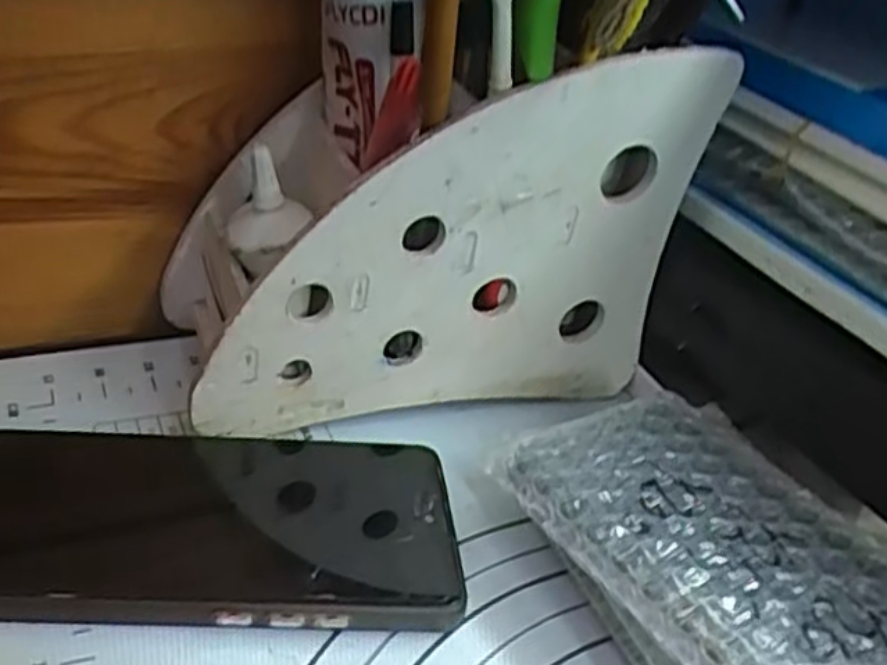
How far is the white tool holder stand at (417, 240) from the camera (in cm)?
34.4
